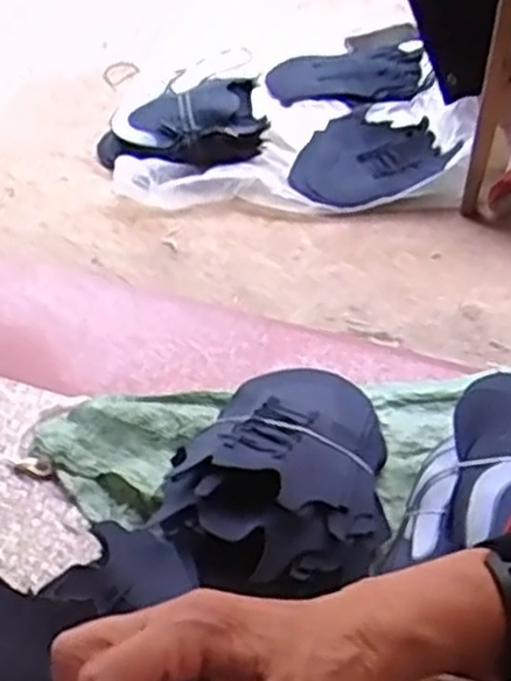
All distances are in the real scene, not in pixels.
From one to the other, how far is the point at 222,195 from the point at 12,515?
2.283ft

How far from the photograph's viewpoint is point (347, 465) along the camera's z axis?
35.99 inches

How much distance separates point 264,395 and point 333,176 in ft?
1.990

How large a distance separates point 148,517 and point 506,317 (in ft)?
1.993

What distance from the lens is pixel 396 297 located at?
1.253 meters

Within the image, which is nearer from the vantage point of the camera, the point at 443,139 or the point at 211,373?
the point at 211,373

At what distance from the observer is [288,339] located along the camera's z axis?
1.163 meters

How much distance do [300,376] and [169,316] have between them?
27.4 centimetres

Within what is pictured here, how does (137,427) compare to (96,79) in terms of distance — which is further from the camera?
(96,79)

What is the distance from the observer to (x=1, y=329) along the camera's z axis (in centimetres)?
120.8

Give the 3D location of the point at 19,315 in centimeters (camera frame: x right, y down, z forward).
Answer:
(-33.4, -3.6, 121.3)

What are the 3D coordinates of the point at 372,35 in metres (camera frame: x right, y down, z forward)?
(0.268, -0.697, 1.986)

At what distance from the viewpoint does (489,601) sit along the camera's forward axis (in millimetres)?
352

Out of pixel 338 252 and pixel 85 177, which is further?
pixel 85 177

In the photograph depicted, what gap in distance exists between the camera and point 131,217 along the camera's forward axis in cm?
144.0

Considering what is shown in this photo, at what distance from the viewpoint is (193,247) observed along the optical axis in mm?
1370

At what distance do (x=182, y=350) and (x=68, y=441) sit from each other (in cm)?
21.2

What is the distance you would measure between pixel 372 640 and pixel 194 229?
3.705ft

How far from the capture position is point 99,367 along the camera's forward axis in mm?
1160

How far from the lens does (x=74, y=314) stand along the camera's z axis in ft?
3.946

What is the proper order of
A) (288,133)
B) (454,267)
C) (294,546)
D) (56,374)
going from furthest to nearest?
1. (288,133)
2. (454,267)
3. (56,374)
4. (294,546)

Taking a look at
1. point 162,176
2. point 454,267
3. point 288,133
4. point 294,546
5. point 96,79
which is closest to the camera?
point 294,546

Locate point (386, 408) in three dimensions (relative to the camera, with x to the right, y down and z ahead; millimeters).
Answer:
(164, 85, 1069)
